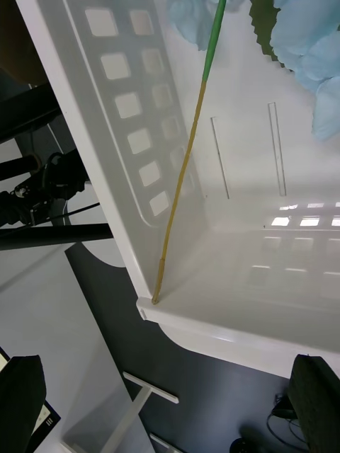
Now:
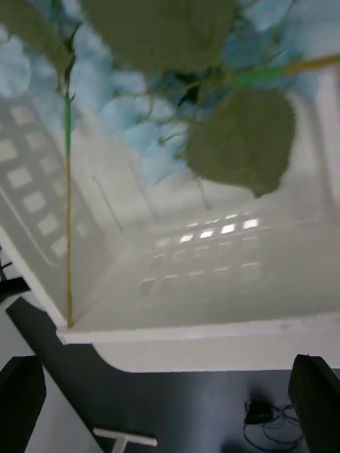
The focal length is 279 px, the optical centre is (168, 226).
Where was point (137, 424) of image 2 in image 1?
[164, 380]
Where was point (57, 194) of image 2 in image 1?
[164, 136]
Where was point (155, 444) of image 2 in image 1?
[176, 402]
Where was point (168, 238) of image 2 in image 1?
[290, 218]
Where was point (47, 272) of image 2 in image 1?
[141, 232]
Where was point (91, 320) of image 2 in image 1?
[181, 300]
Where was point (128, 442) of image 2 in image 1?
[152, 393]
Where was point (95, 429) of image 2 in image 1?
[124, 373]
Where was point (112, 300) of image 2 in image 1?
[209, 281]
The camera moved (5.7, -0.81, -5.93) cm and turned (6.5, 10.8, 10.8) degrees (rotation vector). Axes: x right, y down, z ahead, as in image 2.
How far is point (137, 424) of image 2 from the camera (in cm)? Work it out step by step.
Same point in image 1: (164, 380)
Lens distortion: small
Without the rotation = (164, 380) rotated by (-6.5, -10.8, -10.8) degrees = (144, 429)
Shift in x = 144 - 137 = 7 px, too small to triangulate
Depth by eye ≈ 211.3 cm
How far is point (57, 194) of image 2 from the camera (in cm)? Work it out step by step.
Same point in image 1: (164, 136)
Lens distortion: small
Without the rotation = (164, 136) rotated by (-6.5, -10.8, -10.8) degrees = (98, 175)
Shift in x = 98 - 57 = 41 px
Pixels from centre = 98 - 168 = -70 px
Depth = (focal length * move right - pixels from centre * move ahead) / shift = (279 * 5.7 - (-70) * (-5.93)) / 41 = (1590.3 - 415.1) / 41 = 1175.2 / 41 = 28.7 cm
